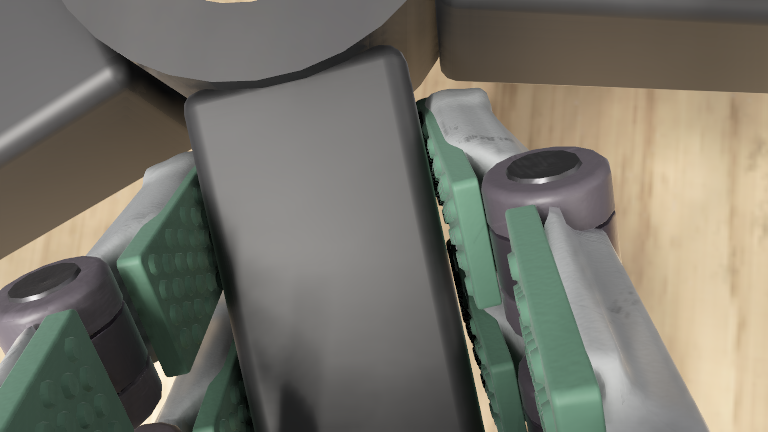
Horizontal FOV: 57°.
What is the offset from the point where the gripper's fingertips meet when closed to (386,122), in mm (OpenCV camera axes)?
(8, -27, -13)

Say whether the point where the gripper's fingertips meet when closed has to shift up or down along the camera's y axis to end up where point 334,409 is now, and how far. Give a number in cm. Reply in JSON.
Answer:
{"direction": "down", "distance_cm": 1.9}

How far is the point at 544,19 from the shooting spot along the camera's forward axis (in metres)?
0.122

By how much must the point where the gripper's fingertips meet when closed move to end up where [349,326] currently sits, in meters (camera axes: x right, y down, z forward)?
(0.002, 0.006, -0.015)

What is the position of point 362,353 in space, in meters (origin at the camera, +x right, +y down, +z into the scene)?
(-0.003, 0.022, 0.113)

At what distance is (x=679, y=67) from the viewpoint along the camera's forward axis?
13.9 centimetres

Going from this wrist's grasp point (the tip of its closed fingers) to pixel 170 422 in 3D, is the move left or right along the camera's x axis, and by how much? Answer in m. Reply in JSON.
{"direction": "left", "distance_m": 0.027}

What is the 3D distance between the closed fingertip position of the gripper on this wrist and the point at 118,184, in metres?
0.064

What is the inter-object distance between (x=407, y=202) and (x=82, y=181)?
0.076 metres

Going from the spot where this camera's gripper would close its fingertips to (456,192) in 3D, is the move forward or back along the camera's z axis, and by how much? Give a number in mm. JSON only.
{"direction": "back", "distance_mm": 37}

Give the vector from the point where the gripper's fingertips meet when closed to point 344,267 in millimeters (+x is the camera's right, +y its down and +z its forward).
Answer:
(1, -3, -14)

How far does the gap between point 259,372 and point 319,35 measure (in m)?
0.055

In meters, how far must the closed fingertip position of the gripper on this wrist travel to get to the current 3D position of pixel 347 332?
0.017

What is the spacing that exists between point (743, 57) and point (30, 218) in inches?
5.83

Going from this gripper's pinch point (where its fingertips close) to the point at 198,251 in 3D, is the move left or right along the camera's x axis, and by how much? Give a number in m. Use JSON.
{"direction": "left", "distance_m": 0.024}

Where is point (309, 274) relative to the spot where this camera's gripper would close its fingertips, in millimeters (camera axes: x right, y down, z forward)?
(-5, -2, -14)

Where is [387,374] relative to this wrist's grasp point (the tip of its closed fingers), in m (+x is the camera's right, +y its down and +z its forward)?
(0.008, 0.014, -0.016)

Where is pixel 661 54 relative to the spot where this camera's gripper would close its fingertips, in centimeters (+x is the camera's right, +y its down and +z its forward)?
(6.0, -4.2, 0.5)

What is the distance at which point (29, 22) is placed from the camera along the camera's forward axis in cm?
12.4

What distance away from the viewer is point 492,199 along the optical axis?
85mm
